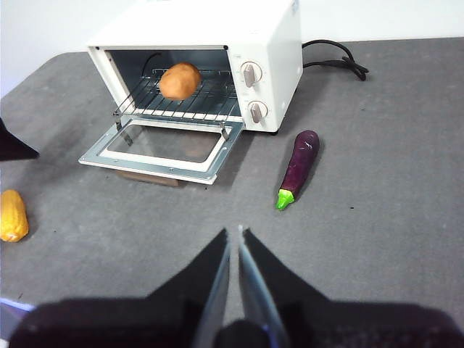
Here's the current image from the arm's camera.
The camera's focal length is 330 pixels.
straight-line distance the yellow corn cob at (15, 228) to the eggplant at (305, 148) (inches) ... 20.2
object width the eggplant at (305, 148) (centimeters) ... 3.7
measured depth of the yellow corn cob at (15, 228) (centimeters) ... 56.0
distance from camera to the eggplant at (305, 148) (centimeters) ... 55.1
